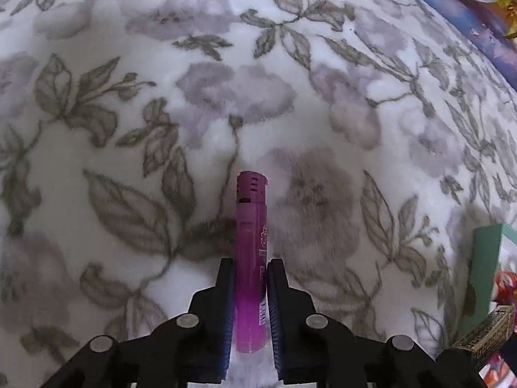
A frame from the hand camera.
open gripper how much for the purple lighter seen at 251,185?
Close to 13 mm.
